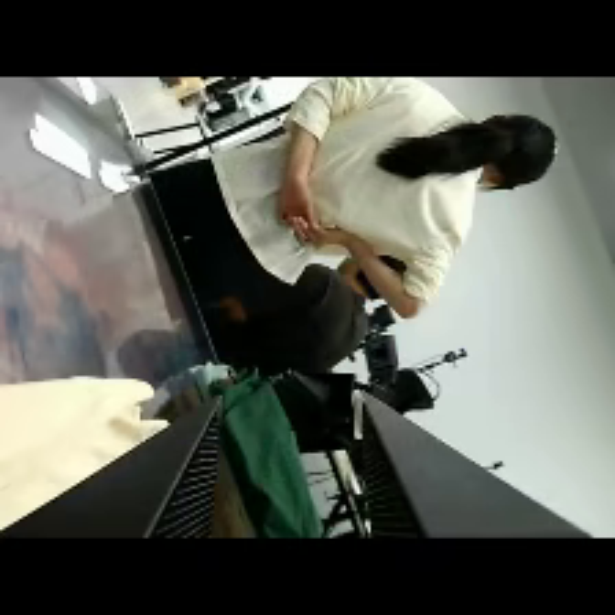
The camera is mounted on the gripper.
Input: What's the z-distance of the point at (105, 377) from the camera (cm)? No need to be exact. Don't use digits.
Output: Seventy-one centimetres
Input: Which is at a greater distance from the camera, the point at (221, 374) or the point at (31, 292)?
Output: The point at (221, 374)
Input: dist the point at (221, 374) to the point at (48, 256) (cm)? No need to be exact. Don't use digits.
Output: Forty-nine centimetres
